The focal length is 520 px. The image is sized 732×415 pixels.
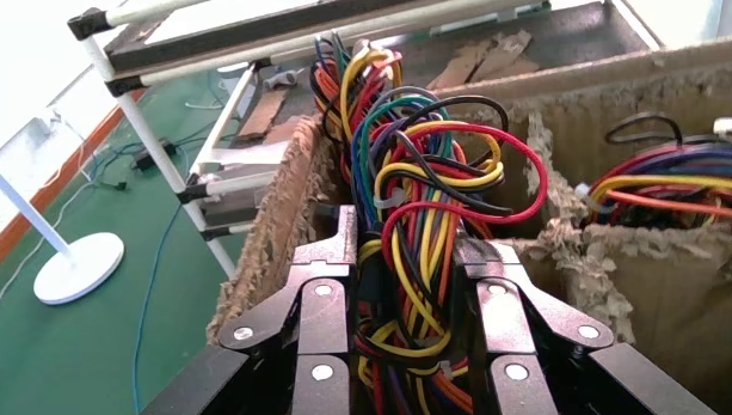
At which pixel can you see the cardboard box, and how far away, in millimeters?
[688, 286], 171 millimeters

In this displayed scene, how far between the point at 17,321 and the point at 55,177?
0.970m

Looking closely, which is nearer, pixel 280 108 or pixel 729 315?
pixel 729 315

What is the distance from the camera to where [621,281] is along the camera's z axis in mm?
176

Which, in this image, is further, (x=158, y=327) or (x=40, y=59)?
(x=40, y=59)

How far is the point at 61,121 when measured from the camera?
278.5cm

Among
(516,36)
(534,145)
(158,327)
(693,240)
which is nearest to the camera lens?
(693,240)

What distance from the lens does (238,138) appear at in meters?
1.452

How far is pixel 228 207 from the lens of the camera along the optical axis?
4.037 ft

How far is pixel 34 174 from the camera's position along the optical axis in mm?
2589

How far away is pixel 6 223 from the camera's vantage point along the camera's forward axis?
7.853 feet

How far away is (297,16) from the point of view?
2.929ft

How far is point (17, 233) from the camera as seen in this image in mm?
2434

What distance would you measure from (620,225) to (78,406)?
179.4 cm

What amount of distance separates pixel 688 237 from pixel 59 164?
311.5 cm

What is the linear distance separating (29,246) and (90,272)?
1.926ft

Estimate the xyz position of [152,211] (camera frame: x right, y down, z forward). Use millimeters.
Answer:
(-960, 17, 2326)

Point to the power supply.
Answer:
(412, 182)

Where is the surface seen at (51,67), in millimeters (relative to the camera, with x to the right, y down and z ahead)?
(-1682, -747, 2770)
